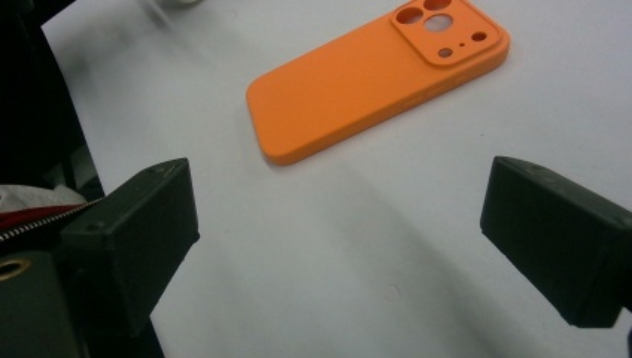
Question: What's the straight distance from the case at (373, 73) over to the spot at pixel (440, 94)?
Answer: The vector from the case at (373, 73) to the spot at pixel (440, 94) has a length of 4.0 cm.

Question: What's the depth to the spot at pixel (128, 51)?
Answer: The depth of the spot at pixel (128, 51) is 32.7 cm.

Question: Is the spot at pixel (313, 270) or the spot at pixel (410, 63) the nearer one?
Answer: Of the spot at pixel (313, 270) and the spot at pixel (410, 63), the camera is closer to the spot at pixel (313, 270).

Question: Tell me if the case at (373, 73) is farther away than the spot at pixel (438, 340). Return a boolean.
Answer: true

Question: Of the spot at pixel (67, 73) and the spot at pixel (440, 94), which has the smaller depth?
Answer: Of the spot at pixel (67, 73) and the spot at pixel (440, 94), the lower depth value goes to the spot at pixel (440, 94).

